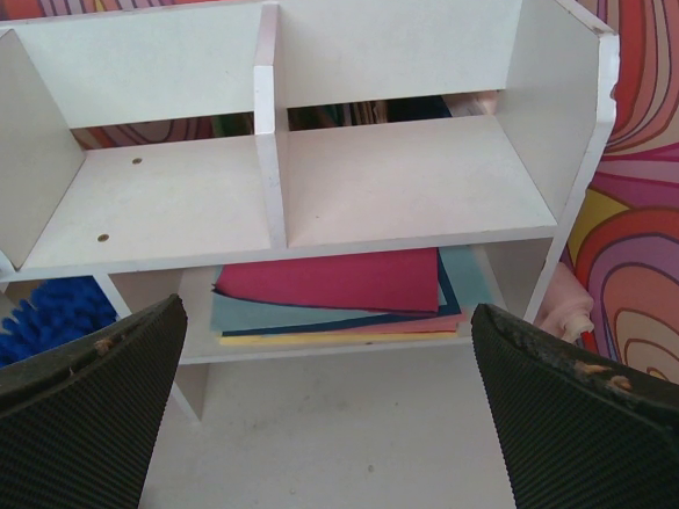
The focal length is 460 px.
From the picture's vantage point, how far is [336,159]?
1.221 ft

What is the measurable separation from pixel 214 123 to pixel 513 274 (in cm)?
42.2

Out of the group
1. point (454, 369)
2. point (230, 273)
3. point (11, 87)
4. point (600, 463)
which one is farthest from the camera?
point (454, 369)

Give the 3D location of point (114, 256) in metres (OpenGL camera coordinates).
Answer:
(-0.155, -0.002, -0.312)

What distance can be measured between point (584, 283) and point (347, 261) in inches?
10.91

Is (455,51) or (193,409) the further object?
(193,409)

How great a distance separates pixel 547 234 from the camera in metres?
0.313

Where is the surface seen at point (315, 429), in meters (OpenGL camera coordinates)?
(-0.025, -0.182, -0.475)

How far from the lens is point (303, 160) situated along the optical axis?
0.374 metres

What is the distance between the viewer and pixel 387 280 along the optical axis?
42.0 cm

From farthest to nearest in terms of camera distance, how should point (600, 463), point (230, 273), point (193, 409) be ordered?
point (193, 409)
point (230, 273)
point (600, 463)

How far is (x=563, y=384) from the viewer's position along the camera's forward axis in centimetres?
9.2

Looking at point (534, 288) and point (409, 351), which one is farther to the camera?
point (409, 351)

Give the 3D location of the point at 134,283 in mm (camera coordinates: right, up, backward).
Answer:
(-160, -23, -355)

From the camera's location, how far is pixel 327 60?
1.153 feet

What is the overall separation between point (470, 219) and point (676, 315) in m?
0.226

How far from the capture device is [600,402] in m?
0.080

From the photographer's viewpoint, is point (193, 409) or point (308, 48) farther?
point (193, 409)

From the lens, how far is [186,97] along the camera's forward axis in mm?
367

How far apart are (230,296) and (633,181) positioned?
37.5 centimetres

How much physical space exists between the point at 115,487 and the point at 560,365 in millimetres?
102

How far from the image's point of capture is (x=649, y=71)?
1.198 ft

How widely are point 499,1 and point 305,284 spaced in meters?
0.272
